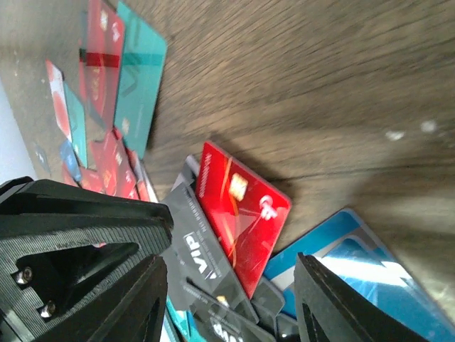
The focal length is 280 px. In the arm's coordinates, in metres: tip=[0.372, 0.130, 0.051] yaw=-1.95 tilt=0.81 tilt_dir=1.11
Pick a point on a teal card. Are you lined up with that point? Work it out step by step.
Teal card: at (144, 50)
Where the gripper would land if lowered vertically: (293, 229)
Gap right in the picture: about -0.106 m
Gap up in the picture: about 0.073 m
Picture right, in the arm's axes = (cos(yaw), sin(yaw)) = (cos(-1.95), sin(-1.95)) = (-0.370, -0.929)
Picture up, in the arm's axes = (-sin(yaw), cos(yaw)) = (0.929, -0.370)
Move = gap right * picture right + gap up * picture up = -0.106 * (-0.370, -0.929) + 0.073 * (0.929, -0.370) = (0.107, 0.071) m
Target = tip + move = (0.372, 0.130) + (0.107, 0.071) = (0.479, 0.201) m
Length of the move = sqrt(0.107^2 + 0.071^2) = 0.128 m
Lined up (within 0.02 m)? 0.128 >= 0.02, so no
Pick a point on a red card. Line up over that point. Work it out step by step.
Red card: at (247, 211)
Where the gripper would land if lowered vertically: (293, 229)
Gap right in the picture: about -0.020 m
Gap up in the picture: about 0.003 m
Picture right, in the arm's axes = (cos(yaw), sin(yaw)) = (cos(-1.95), sin(-1.95)) = (-0.370, -0.929)
Picture up, in the arm's axes = (-sin(yaw), cos(yaw)) = (0.929, -0.370)
Move = gap right * picture right + gap up * picture up = -0.020 * (-0.370, -0.929) + 0.003 * (0.929, -0.370) = (0.010, 0.017) m
Target = tip + move = (0.372, 0.130) + (0.010, 0.017) = (0.382, 0.147) m
Length of the move = sqrt(0.010^2 + 0.017^2) = 0.01972 m
Lined up before moving (within 0.02 m)? 0.01972 < 0.02, so yes
